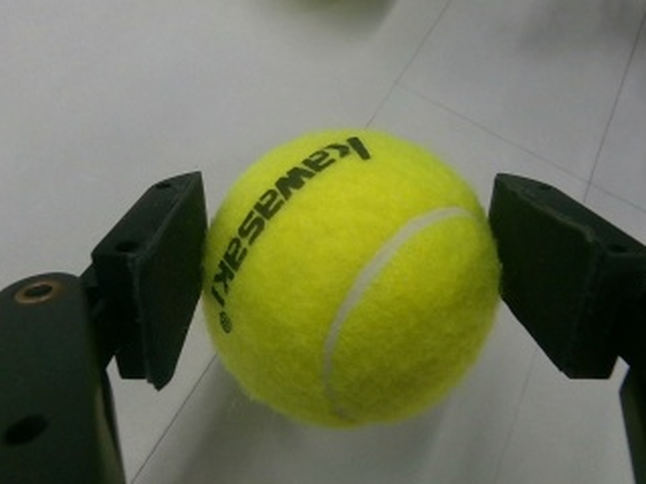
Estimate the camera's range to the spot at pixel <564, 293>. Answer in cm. 8.0
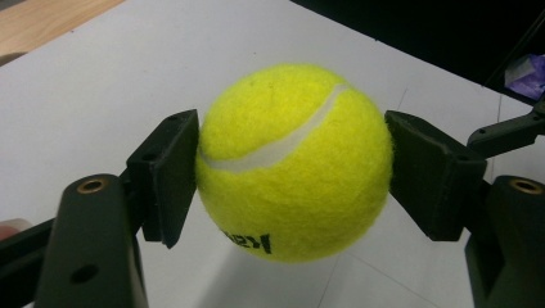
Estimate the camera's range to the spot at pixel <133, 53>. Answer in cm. 25.8
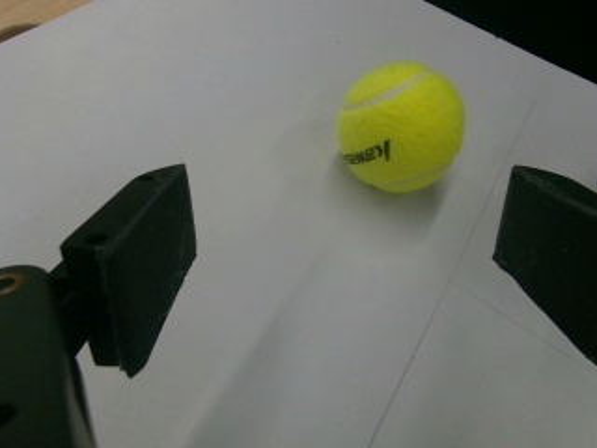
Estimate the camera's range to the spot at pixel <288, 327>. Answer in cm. 18.4
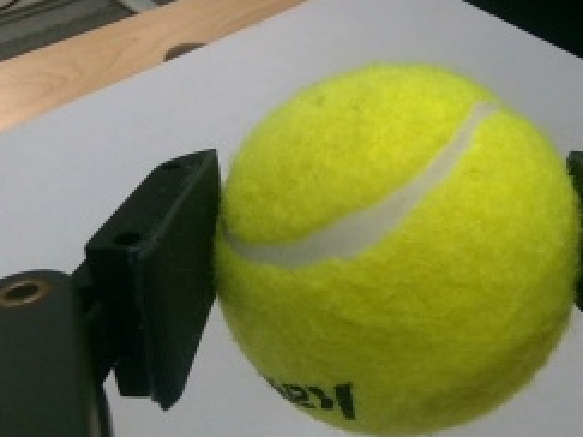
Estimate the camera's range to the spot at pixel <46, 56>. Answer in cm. 43.6
